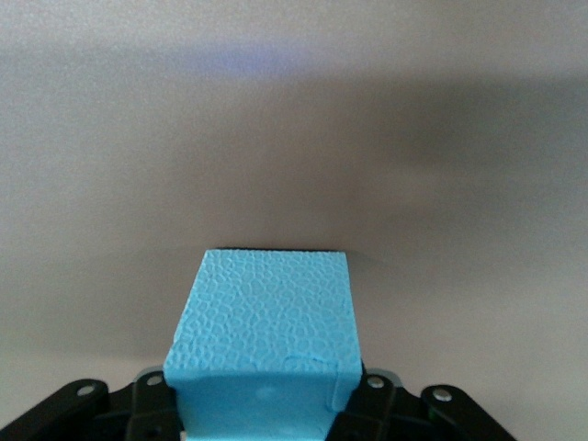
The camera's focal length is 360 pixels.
Q1. At what distance from the camera does the light blue block at (265, 332) appear?
A1. 110 millimetres

Q2. In terms of distance to the camera, which is greater: the surface at (449, 215) or the surface at (411, 400)?
A2. The surface at (449, 215)

Q3. What's the distance from my viewpoint to the surface at (171, 107)?
A3. 126 millimetres

Q4. Judge whether the surface at (515, 159) lies more than 100 millimetres away from the camera.
A4. Yes

Q5. Range to the surface at (464, 241)?
A5. 149 millimetres

Q6. Quick one: how much further out is the surface at (277, 275) than the surface at (453, 421)?
A6. 37 millimetres

Q7. If I drew a straight line from the surface at (171, 107) to the light blue block at (265, 332), how long would it be?
A7. 84 millimetres

Q8. Tell me the distance between the surface at (515, 159) and the surface at (464, 241).
A8. 37 millimetres

